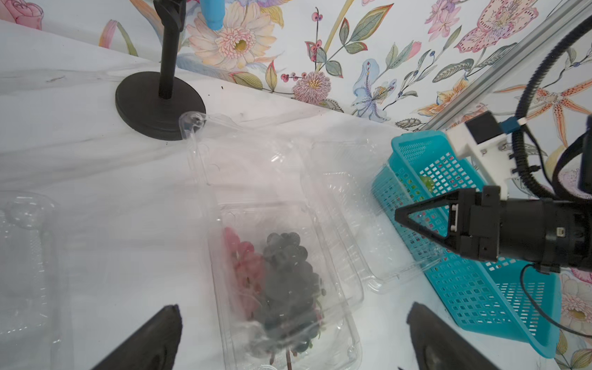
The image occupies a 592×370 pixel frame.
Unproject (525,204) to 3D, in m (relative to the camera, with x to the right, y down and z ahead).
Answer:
(0.213, 0.017, 0.218)

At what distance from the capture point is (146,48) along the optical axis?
36.7cm

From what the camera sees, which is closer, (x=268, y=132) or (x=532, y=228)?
(x=532, y=228)

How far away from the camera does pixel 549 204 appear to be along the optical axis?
0.211 meters

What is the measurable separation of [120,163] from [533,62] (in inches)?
34.69

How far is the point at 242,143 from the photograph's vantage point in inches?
14.86

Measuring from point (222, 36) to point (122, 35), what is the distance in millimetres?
142

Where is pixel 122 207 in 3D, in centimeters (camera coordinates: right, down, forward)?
(-18.4, 2.2, 25.0)

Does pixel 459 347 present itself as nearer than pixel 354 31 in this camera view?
Yes

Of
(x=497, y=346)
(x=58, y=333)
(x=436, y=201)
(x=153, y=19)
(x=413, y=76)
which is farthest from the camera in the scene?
(x=413, y=76)

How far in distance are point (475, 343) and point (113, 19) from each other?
732 mm

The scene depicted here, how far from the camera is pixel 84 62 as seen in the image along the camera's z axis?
0.317m

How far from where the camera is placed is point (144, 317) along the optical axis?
0.213 m

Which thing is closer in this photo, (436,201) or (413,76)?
(436,201)

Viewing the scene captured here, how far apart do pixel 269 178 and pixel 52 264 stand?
0.248 metres

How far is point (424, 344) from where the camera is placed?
0.085 m

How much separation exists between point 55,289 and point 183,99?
9.72 inches

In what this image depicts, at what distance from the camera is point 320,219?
375mm

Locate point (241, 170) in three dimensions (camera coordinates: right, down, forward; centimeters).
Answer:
(-8.1, -2.0, 35.0)

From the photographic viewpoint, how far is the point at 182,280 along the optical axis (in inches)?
9.51

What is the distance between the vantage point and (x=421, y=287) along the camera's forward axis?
40.3 cm

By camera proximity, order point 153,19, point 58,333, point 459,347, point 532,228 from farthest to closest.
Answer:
point 153,19
point 532,228
point 58,333
point 459,347

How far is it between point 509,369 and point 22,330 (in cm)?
64.9
